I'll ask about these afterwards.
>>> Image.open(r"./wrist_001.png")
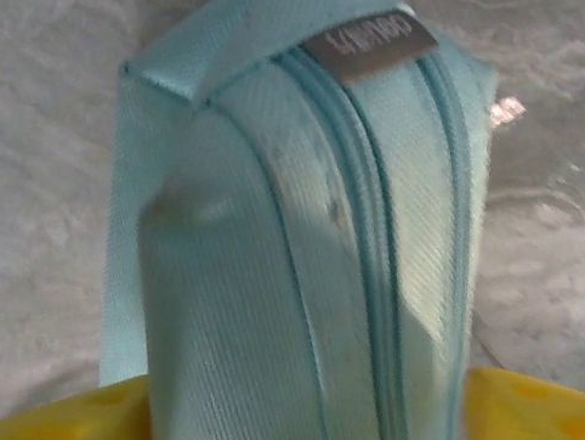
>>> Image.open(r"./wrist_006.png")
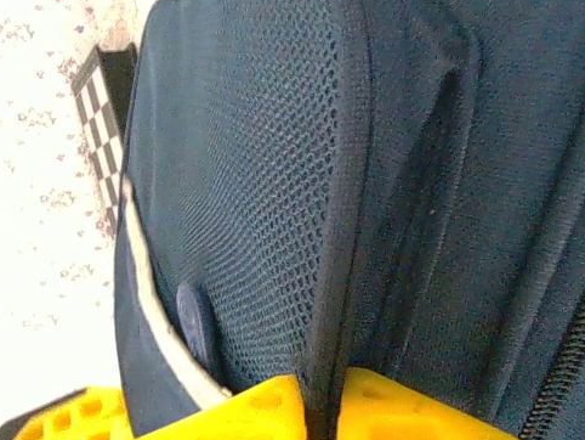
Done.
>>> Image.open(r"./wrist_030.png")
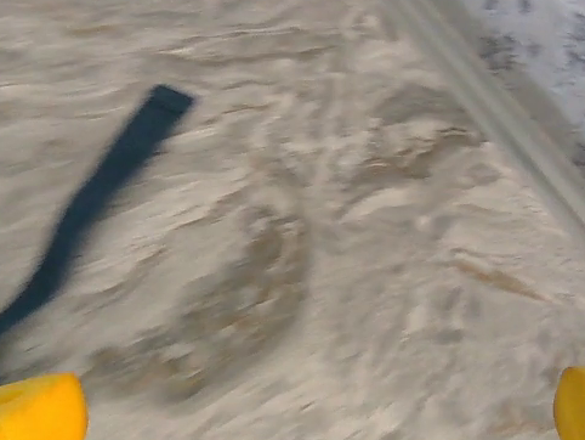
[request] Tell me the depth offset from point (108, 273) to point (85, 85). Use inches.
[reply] Something like 2.1 in.
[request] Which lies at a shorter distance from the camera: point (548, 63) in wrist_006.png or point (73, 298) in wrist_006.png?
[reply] Point (548, 63) in wrist_006.png.
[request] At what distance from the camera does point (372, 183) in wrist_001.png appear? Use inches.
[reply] 2.5 in from the camera.
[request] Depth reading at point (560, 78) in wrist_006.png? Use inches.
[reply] About 3.7 in from the camera.
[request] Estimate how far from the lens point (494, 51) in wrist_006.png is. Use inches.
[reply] About 3.8 in from the camera.
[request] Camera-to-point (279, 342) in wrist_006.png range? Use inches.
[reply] It's about 3.7 in away.
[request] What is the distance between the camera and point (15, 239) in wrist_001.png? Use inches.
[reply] 5.0 in, roughly.
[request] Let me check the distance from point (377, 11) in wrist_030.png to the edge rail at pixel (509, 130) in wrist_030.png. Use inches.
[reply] It's about 4.9 in.
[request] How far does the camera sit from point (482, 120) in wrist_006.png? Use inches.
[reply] Approximately 3.9 in.
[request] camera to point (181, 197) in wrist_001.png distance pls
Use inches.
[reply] It's roughly 2.5 in from the lens.
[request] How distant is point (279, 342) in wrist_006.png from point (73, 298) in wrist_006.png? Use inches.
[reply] Around 28.8 in.
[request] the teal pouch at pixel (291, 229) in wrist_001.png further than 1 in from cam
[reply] yes
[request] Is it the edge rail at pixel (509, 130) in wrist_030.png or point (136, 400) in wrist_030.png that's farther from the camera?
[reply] The farther one is the edge rail at pixel (509, 130) in wrist_030.png.
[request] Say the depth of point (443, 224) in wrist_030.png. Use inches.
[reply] Depth: 9.9 in.
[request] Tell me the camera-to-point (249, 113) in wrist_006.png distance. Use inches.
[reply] Approximately 3.9 in.
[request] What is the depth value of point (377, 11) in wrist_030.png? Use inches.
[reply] It's 13.0 in away.
